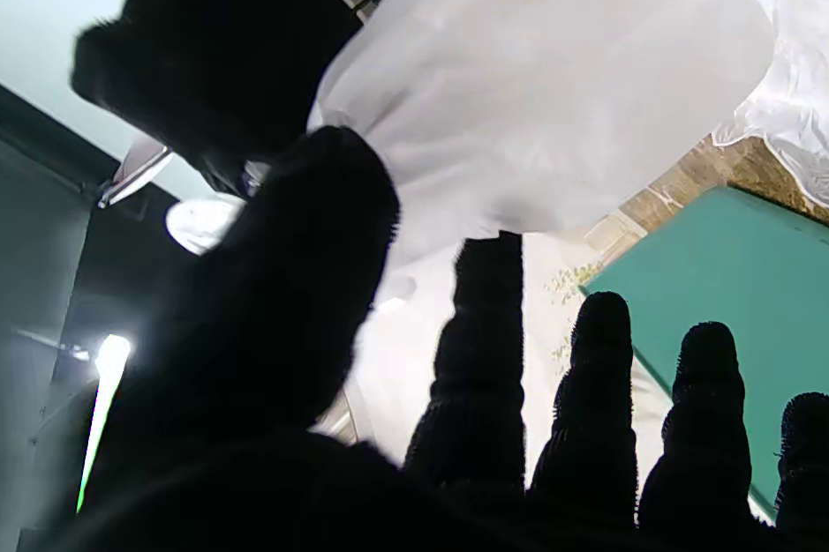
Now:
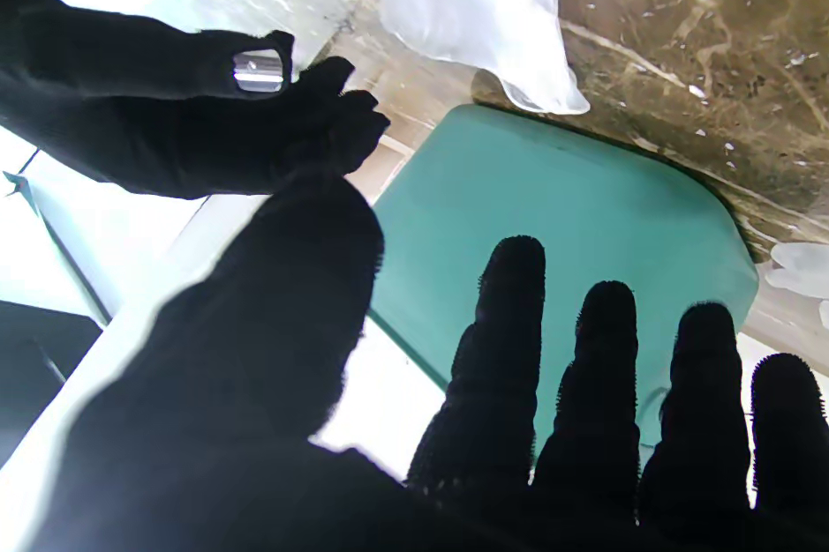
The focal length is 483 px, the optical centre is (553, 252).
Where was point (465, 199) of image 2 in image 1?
[718, 265]
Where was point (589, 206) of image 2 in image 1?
out of view
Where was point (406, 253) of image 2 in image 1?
[655, 296]
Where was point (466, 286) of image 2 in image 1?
hidden
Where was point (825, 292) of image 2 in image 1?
out of view
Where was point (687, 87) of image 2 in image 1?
out of view
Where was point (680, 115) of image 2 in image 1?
out of view
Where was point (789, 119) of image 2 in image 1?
out of view
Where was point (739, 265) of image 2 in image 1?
out of view
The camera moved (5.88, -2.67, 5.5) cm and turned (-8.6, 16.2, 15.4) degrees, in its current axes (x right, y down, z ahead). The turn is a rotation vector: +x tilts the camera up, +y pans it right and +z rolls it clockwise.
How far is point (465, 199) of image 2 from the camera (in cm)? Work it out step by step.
In image 1: (718, 265)
Lens distortion: small
With the camera's turn undone = (718, 265) rotated by (8.6, -16.2, -15.4) degrees = (566, 169)
Disparity in x = 566 - 465 = 101 px
Pixels from centre = 566 - 553 = 13 px
Depth = (focal length × move right - pixels from centre × move ahead) / disparity = (483 × 5.88 - 13 × 5.5) / 101 = (2840.04 - 71.5) / 101 = 2768.54 / 101 = 27.4 cm
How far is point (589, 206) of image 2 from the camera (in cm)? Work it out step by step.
In image 1: out of view, so can't triangulate
Depth by eye ≈ 23.4 cm
